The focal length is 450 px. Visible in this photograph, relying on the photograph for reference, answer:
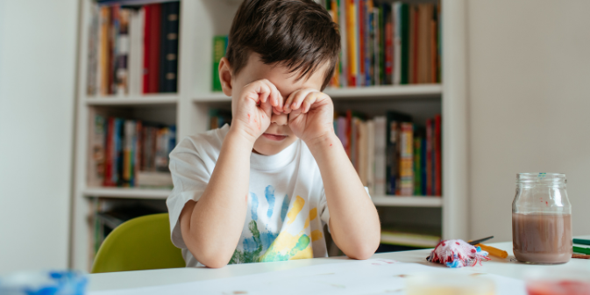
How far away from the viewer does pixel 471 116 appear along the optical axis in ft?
5.14

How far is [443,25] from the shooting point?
1.45 m

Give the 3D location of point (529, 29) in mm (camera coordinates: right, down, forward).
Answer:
(770, -388, 1463)

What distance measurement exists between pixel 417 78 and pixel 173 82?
948 mm

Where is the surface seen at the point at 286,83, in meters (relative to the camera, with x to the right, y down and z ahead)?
(-0.02, -0.12, 0.87)

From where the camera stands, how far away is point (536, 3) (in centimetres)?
145

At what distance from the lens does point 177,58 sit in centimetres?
181

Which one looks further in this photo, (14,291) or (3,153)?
(3,153)

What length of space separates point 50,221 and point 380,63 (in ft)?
4.70

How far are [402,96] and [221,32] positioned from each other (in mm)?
825

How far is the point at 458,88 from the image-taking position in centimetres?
148

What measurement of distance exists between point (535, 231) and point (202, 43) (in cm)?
147

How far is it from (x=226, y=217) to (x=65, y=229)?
57.6 inches

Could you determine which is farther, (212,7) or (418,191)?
(212,7)

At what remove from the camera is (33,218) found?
1765mm

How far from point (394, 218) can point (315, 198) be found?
2.84ft

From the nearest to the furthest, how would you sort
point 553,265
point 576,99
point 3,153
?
point 553,265
point 576,99
point 3,153

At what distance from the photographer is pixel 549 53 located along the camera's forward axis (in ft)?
4.67

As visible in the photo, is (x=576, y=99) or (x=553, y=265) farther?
(x=576, y=99)

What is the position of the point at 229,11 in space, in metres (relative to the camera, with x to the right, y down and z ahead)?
(-0.28, -0.58, 1.96)

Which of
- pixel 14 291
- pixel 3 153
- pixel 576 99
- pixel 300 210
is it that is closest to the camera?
pixel 14 291

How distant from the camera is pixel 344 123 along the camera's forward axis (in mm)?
1608

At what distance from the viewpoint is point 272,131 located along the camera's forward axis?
92 centimetres
